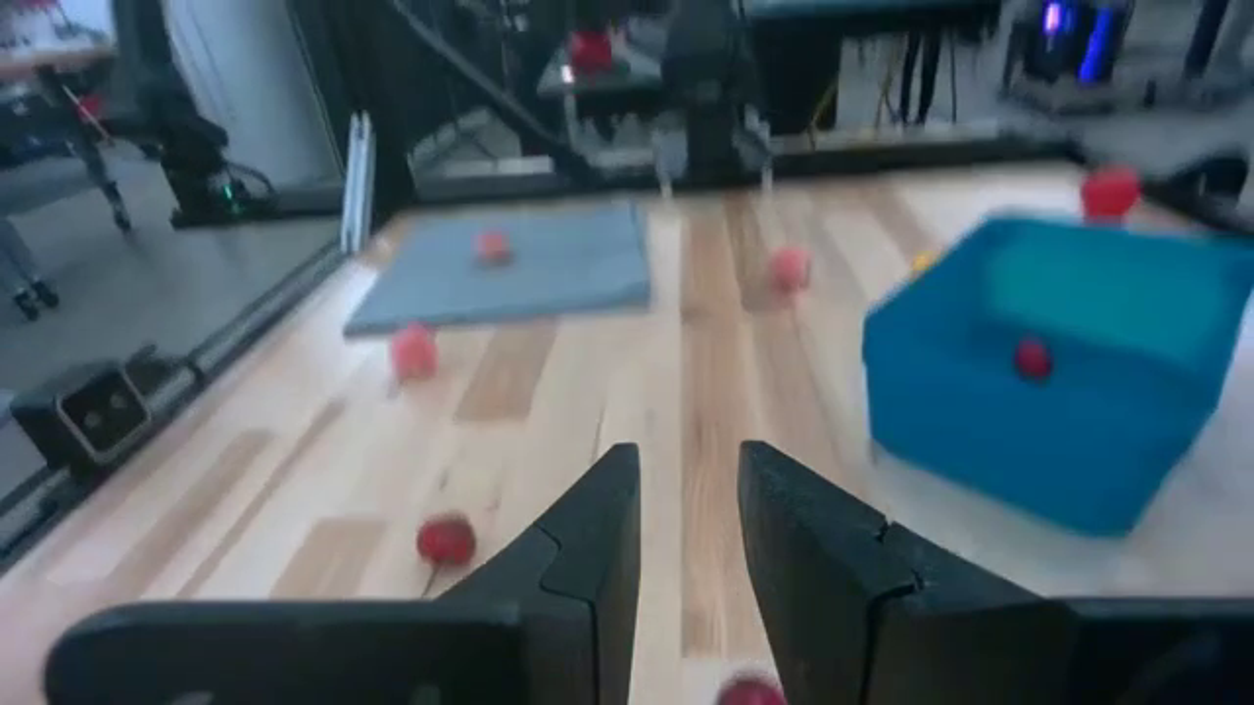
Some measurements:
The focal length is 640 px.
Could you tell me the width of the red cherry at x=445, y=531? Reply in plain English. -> The real width of the red cherry at x=445, y=531 is roughly 2.4 cm.
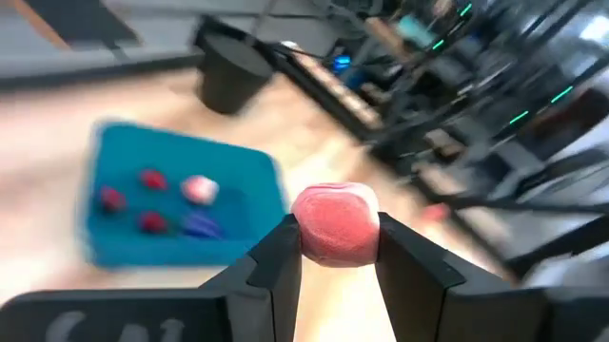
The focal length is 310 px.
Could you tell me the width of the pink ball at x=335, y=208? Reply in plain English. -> The real width of the pink ball at x=335, y=208 is roughly 2.4 cm.
